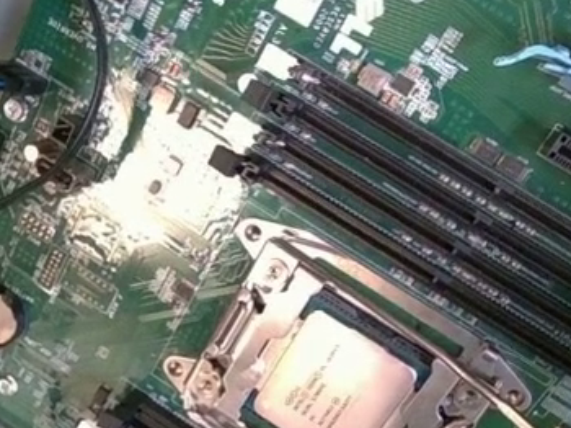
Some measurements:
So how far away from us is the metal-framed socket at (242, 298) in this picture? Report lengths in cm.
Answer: Roughly 19.7 centimeters.
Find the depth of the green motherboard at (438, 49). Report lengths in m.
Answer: Roughly 0.178 meters.
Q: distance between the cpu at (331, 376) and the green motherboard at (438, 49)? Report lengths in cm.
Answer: Roughly 9.8 centimeters.
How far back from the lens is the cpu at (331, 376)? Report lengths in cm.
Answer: Roughly 19.2 centimeters.
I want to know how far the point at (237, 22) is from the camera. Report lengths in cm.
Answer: Roughly 18.9 centimeters.
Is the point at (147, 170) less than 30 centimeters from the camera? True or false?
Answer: True.
